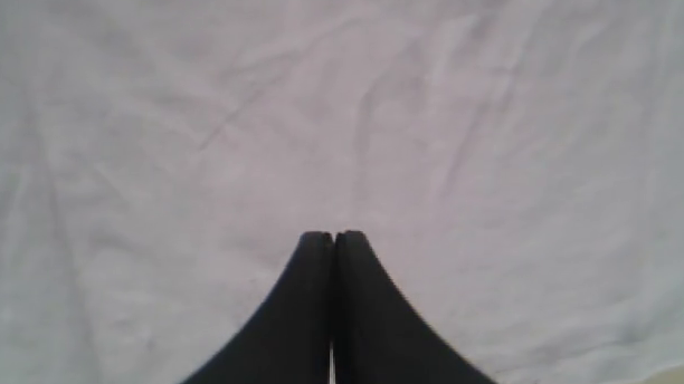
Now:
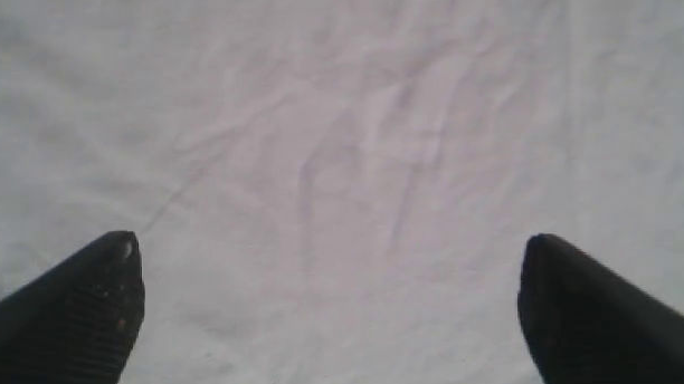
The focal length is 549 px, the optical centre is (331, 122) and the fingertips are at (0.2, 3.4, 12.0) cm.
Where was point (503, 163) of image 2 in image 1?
[575, 108]
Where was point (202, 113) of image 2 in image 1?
[265, 31]
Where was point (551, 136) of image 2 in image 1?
[630, 83]
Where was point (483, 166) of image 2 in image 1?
[553, 110]
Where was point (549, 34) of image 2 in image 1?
out of view
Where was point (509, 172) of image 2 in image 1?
[579, 118]
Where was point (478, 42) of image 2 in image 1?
out of view
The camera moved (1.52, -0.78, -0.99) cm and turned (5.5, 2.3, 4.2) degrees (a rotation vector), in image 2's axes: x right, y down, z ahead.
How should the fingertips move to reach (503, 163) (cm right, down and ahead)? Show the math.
Same point in image 1: (575, 108)
Lens distortion: small
Without the rotation = (575, 108) rotated by (-5.5, -2.3, -4.2) degrees = (549, 144)
Shift in x = 549 - 503 = 46 px
Pixels from centre = 549 - 331 = 218 px
Depth = (focal length · move right - pixels from centre · move ahead) / shift = (549 · 1.52 - 218 · (-0.99)) / 46 = (834.48 - (-215.82)) / 46 = 1050.3 / 46 = 22.8 cm
Right of the camera = (x - centre x) · depth / focal length = (503 - 331) · 22.8 / 549 = 7.1 cm
Down from the camera = (y - centre y) · depth / focal length = (163 - 122) · 22.8 / 549 = 1.7 cm
Offset = (right, down, depth) - fingertips = (7.1, 1.7, 22.8) - (0.2, 3.4, 12.0) = (6.9, -1.7, 10.8) cm
Between the fingers? no
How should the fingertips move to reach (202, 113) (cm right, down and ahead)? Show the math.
Same point in image 1: (265, 31)
Lens distortion: small
Without the rotation = (265, 31) rotated by (-5.5, -2.3, -4.2) degrees = (239, 90)
Shift in x = 239 - 202 = 37 px
Pixels from centre = 239 - 331 = -92 px
Depth = (focal length · move right - pixels from centre · move ahead) / shift = (549 · 1.52 - (-92) · (-0.99)) / 37 = (834.48 - 91.08) / 37 = 743.4 / 37 = 20.1 cm
Right of the camera = (x - centre x) · depth / focal length = (202 - 331) · 20.1 / 549 = -4.7 cm
Down from the camera = (y - centre y) · depth / focal length = (113 - 122) · 20.1 / 549 = -0.3 cm
Offset = (right, down, depth) - fingertips = (-4.7, -0.3, 20.1) - (0.2, 3.4, 12.0) = (-4.9, -3.7, 8.1) cm
Between the fingers? no
